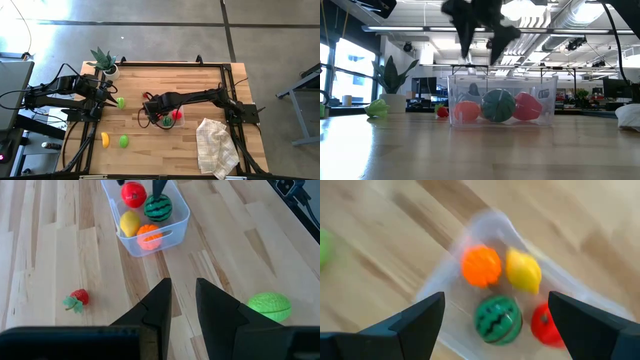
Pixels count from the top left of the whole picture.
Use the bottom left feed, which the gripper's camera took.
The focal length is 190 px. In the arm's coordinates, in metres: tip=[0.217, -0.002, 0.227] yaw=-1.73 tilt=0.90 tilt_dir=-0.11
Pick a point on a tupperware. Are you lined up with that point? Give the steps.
Tupperware: at (177, 226)
Where the gripper would land if it went straight down: (185, 344)
Gap right in the picture ~ -0.007 m
Gap up in the picture ~ 0.185 m
Picture right, in the arm's axes = (cos(yaw), sin(yaw)) = (cos(-1.73), sin(-1.73)) = (-0.159, -0.987)
Picture up, in the arm's axes = (-sin(yaw), cos(yaw)) = (0.987, -0.159)
Move = gap right * picture right + gap up * picture up = -0.007 * (-0.159, -0.987) + 0.185 * (0.987, -0.159) = (0.184, -0.023) m
Target = tip + move = (0.217, -0.002) + (0.184, -0.023) = (0.401, -0.025) m
Distance to move = sqrt(0.184**2 + (-0.023)**2) = 0.185 m
Lined up (within 0.02 m)? 0.185 >= 0.02, so no
